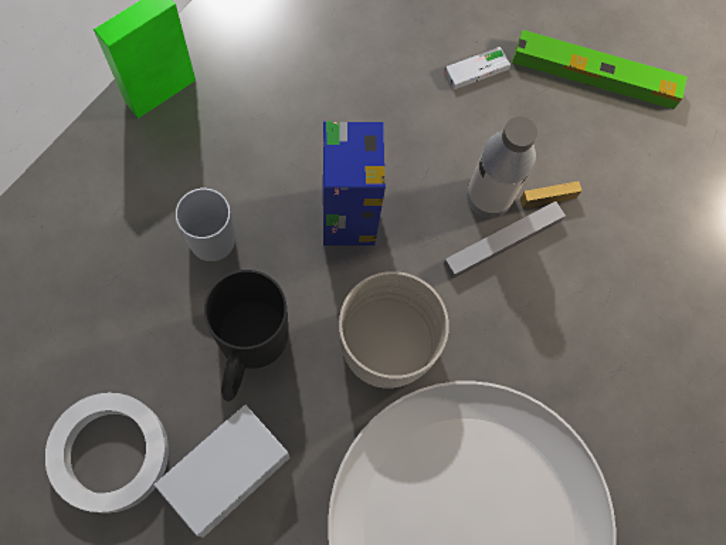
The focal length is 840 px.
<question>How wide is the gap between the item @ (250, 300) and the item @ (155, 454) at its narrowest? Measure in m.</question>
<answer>0.067 metres</answer>
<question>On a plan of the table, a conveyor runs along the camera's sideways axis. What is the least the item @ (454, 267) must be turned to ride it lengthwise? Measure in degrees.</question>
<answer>29°</answer>
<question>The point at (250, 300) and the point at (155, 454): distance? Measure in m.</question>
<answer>0.177 metres</answer>
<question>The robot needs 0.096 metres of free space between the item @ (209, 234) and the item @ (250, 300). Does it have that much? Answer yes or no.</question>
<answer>no</answer>
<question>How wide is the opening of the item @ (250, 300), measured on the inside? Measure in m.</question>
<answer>0.070 metres</answer>
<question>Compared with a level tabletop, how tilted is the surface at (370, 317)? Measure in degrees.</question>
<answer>0°</answer>
